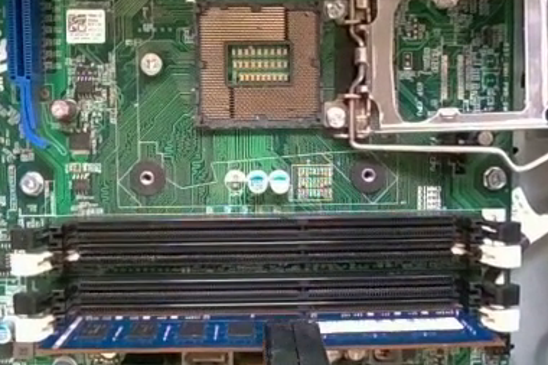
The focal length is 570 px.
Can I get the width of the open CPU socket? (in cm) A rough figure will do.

4

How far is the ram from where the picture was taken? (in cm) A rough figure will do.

18

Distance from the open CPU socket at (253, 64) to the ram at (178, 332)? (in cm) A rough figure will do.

9

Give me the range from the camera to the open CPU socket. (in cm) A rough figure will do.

19

